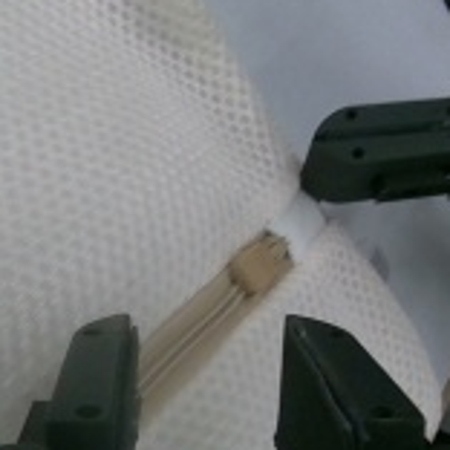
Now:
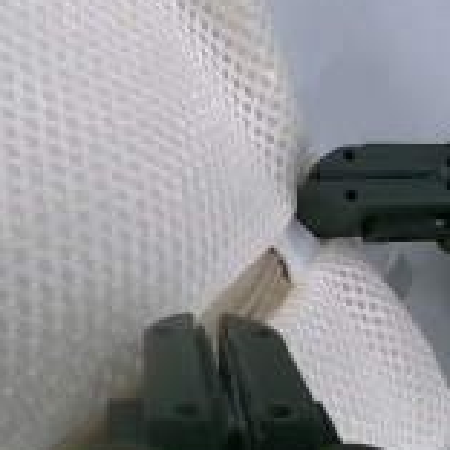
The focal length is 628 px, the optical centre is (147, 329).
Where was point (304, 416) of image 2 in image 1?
on the gripper
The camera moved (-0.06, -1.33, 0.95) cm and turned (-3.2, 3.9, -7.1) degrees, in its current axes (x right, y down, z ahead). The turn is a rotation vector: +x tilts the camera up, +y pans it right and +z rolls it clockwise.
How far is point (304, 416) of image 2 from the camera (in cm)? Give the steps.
Match in image 1: it moves with the camera, so can't triangulate
Estimated depth ≈ 7.7 cm
